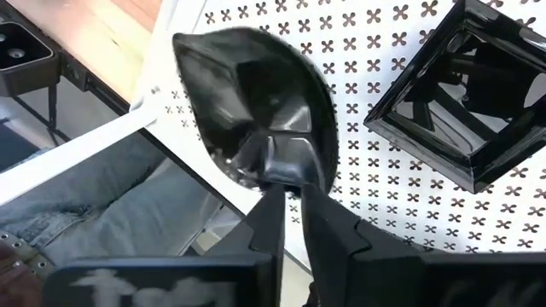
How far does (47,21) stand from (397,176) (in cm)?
28.4

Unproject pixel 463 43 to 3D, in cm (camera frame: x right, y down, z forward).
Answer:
(7.8, -4.4, 11.2)

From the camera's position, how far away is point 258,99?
0.137 meters

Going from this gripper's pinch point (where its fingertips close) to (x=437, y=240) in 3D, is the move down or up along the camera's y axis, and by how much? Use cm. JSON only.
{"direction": "down", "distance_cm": 3.8}

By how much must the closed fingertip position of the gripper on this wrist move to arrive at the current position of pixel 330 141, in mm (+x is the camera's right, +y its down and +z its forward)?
(18, -23, 28)

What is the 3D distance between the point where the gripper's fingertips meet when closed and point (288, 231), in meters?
0.122

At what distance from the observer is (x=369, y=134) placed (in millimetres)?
157

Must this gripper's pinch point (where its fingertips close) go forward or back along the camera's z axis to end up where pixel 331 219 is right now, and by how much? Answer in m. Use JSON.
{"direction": "back", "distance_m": 0.033}

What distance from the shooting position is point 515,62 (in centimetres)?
10.9

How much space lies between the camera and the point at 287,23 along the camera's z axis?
145 mm

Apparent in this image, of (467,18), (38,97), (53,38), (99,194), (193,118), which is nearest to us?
(467,18)

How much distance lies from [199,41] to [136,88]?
0.101m

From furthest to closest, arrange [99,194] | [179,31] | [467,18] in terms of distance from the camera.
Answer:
1. [99,194]
2. [179,31]
3. [467,18]

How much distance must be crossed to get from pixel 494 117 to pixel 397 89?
43mm

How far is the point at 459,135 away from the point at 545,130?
2.9cm

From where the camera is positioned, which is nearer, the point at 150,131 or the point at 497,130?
the point at 497,130

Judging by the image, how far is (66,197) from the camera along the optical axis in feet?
1.642

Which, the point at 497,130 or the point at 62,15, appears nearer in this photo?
the point at 497,130

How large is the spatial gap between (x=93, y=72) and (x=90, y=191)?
38.8cm

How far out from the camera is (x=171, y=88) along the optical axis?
19.8 centimetres

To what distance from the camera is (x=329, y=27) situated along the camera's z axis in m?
0.138

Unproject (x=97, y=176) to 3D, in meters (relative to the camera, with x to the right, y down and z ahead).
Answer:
(-0.342, 0.050, 0.541)

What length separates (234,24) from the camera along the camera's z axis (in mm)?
157

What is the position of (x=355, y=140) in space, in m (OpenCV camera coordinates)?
(0.049, -0.007, 0.162)

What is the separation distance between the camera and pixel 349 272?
0.063m

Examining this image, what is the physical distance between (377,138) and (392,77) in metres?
0.035
